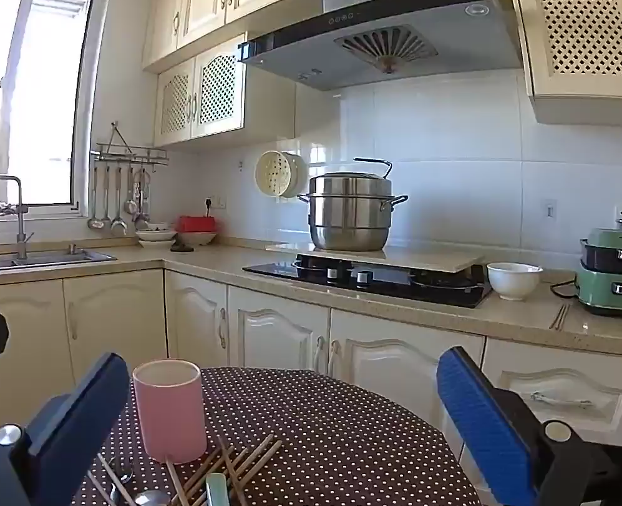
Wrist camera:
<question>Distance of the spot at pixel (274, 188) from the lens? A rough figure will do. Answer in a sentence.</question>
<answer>The spot at pixel (274, 188) sits 182cm from the camera.</answer>
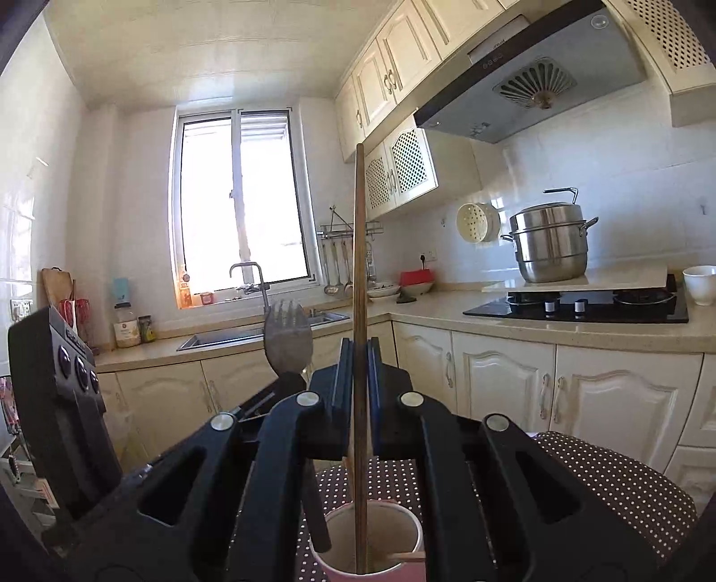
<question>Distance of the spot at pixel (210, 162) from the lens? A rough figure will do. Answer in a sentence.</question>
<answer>The spot at pixel (210, 162) sits 159cm from the camera.</answer>
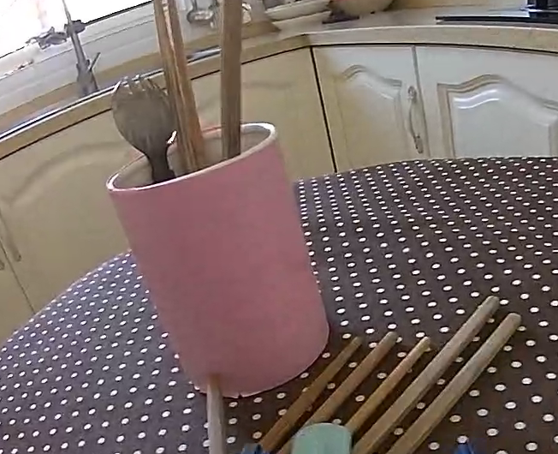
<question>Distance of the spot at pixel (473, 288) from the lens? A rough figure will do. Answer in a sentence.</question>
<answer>The spot at pixel (473, 288) sits 27cm from the camera.</answer>
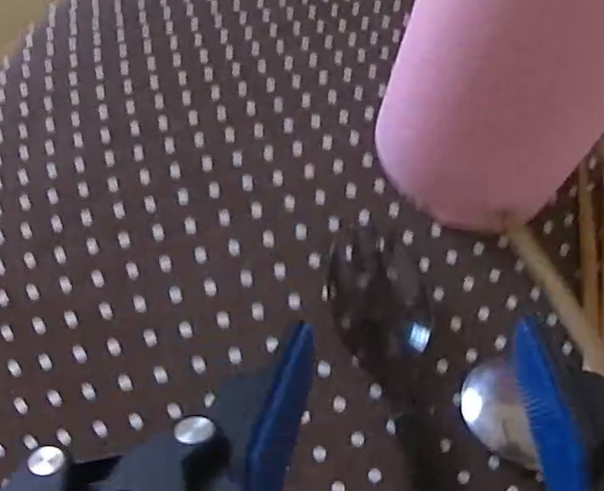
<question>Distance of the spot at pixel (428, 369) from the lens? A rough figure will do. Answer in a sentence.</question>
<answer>The spot at pixel (428, 369) sits 16cm from the camera.</answer>
